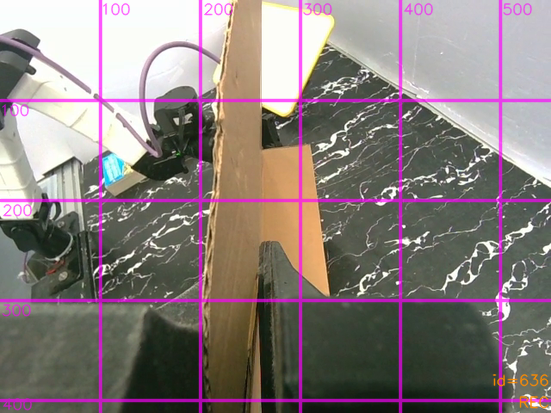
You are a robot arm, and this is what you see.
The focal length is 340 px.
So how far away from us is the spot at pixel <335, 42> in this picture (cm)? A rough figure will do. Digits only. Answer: 84
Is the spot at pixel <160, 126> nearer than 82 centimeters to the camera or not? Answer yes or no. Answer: Yes
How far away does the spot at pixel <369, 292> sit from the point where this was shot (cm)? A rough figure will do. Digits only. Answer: 46
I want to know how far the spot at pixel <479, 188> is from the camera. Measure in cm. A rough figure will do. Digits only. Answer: 50
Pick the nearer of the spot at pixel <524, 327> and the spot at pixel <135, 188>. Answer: spot at pixel <524, 327>
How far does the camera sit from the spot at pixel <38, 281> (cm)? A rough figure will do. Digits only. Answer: 67
